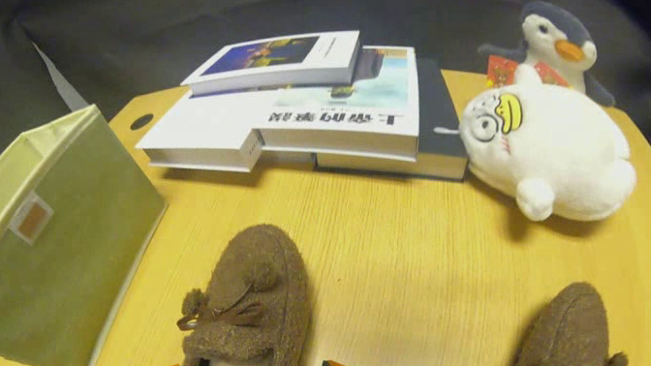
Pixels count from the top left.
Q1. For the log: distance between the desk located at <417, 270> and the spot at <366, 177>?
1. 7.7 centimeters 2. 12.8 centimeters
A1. 2. 12.8 centimeters

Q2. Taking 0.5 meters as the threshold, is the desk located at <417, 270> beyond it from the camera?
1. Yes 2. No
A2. 2. No

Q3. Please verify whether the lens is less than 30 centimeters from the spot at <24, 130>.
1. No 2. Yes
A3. 1. No

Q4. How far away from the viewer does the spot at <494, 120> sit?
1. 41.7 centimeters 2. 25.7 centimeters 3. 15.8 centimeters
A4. 2. 25.7 centimeters

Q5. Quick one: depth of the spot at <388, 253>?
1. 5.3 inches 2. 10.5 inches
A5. 2. 10.5 inches

